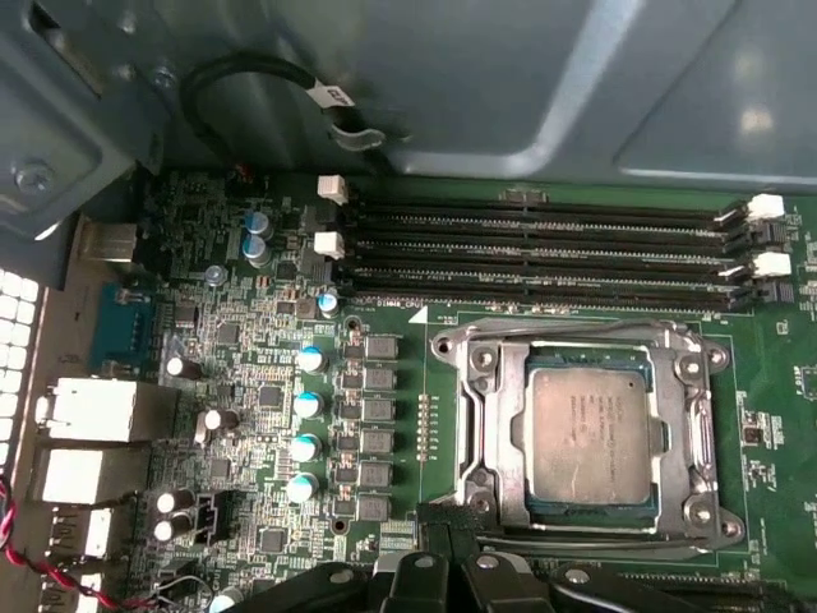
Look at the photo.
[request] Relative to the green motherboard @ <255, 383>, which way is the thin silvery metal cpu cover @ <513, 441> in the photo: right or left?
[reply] right
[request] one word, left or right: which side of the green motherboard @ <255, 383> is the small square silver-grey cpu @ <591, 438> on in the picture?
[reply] right
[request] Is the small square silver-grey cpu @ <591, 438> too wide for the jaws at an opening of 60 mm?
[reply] No.
